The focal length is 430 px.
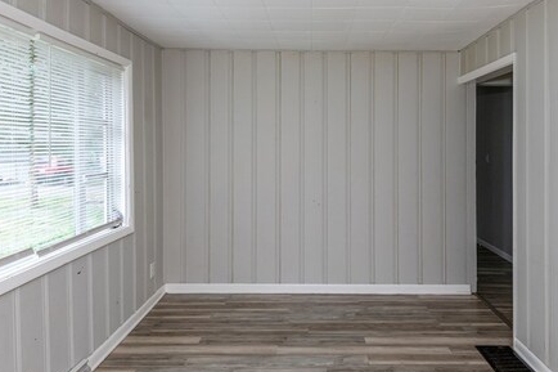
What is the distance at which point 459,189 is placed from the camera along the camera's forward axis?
14.3 ft

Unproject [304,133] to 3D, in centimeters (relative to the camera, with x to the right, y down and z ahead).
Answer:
(27, -55, 443)

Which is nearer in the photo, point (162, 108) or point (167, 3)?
point (167, 3)

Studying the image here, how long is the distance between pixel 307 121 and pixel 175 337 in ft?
7.70

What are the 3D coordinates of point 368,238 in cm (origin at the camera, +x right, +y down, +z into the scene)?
(94, 55, 446)

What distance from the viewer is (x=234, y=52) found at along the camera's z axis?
443 centimetres

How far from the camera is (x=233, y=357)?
3.20 meters

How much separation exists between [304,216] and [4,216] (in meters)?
2.77

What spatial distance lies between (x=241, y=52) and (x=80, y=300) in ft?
8.99

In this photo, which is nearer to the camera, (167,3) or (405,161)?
(167,3)

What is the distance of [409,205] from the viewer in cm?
439

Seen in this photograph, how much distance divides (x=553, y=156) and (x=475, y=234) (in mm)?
1954

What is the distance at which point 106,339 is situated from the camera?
3.30 m

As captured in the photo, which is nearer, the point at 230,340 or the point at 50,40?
the point at 50,40

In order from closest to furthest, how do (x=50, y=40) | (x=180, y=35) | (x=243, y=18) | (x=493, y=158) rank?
(x=50, y=40)
(x=243, y=18)
(x=180, y=35)
(x=493, y=158)

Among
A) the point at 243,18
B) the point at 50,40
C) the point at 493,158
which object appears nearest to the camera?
the point at 50,40

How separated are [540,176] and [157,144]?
134 inches

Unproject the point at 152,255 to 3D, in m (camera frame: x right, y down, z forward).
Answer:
(-1.21, 0.67, 4.29)

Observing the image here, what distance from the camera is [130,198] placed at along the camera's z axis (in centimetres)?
370

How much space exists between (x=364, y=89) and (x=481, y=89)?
8.50ft

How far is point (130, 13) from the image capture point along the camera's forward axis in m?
3.22

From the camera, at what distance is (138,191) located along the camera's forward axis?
3.90 meters

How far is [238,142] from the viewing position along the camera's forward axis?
177 inches
